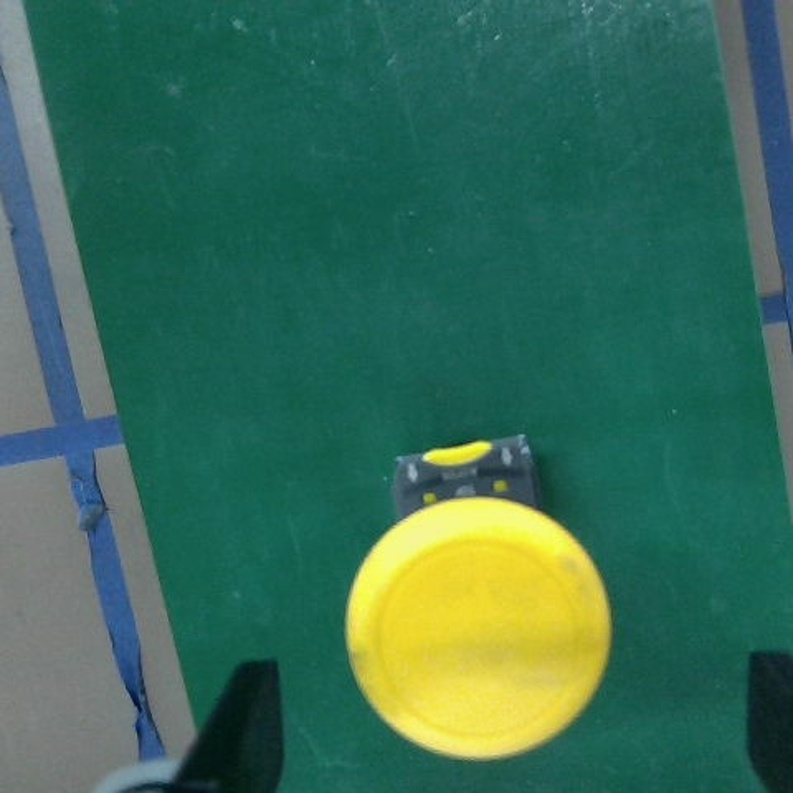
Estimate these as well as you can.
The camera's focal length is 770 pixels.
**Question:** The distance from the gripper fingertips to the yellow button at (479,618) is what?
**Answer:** It measures 2.5 cm.

